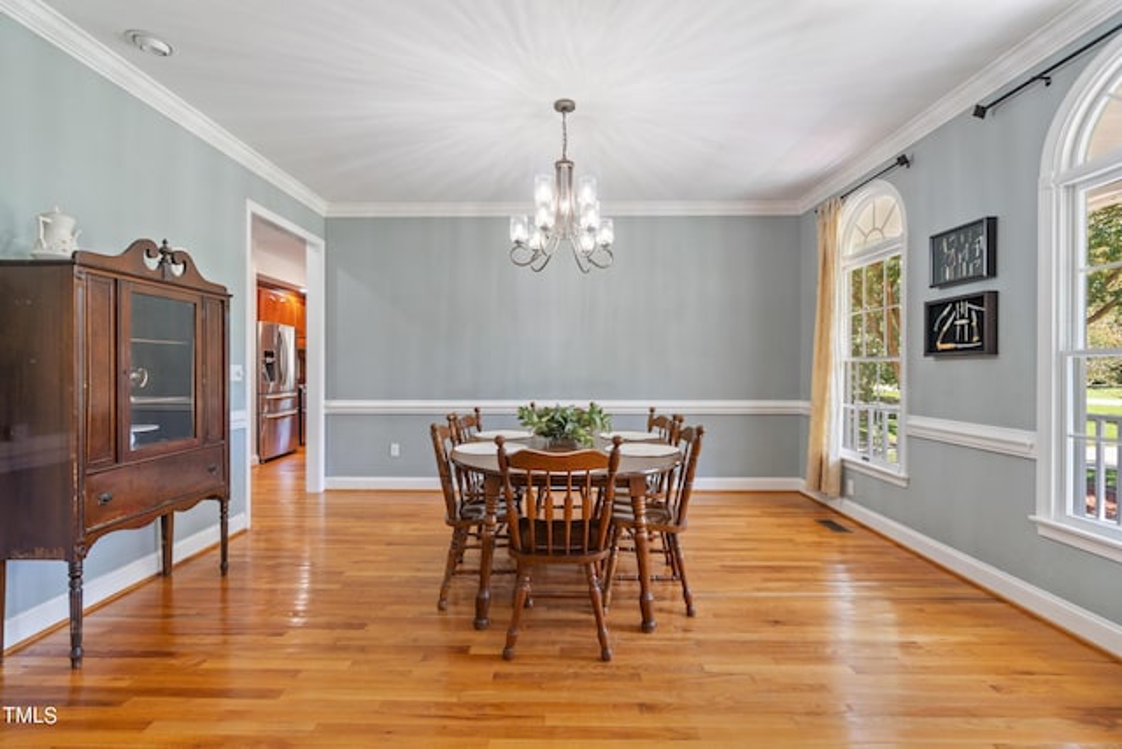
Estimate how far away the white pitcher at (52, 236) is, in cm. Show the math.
Edge pixels: (55, 208), (55, 259)
Physical span ~ 21.6 cm
Span in pixels = 259 - 208 = 51 px
Focal length ~ 570 px
Distance from the camera = focal length * physical span / span in pixels = 570 * 21.6 / 51 = 241.4 cm
